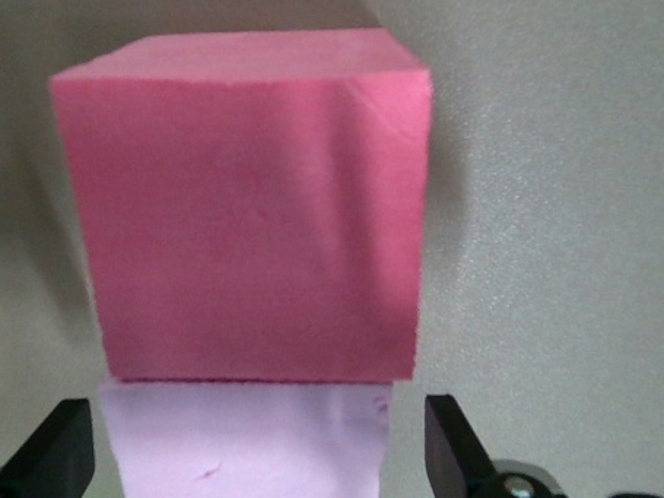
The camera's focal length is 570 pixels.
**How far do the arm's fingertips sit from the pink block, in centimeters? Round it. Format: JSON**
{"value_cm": 9}

